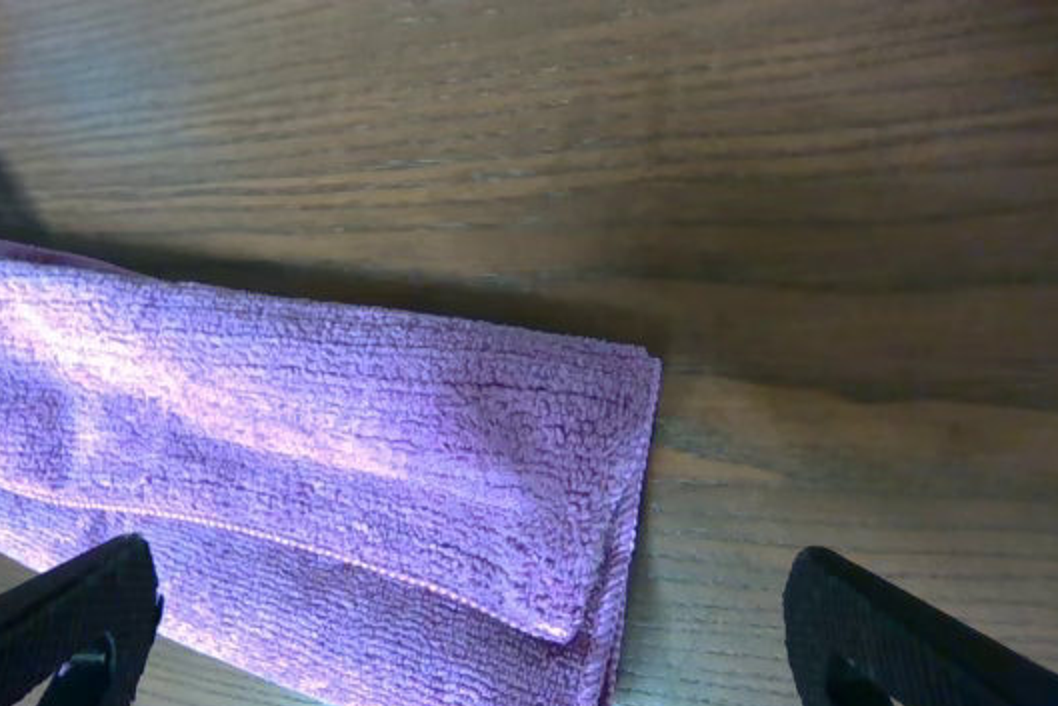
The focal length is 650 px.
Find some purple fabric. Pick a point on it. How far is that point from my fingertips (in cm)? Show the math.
Where the fingertips would meet: pixel (464, 595), depth ≈ 9.5 cm
Purple fabric: pixel (367, 463), depth ≈ 17.1 cm
Forward = object depth − fingertip depth = 17.1 − 9.5 = 7.6 cm
Right of the fingertips ≈ -2.6 cm
Down from the fingertips ≈ -0.7 cm
Total distance = √(forward² + right² + down²) = √(7.6² + (-2.6)² + (-0.7)²) = 8.1 cm
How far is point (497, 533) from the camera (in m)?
0.154
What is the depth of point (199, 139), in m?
0.235
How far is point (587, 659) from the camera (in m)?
0.142
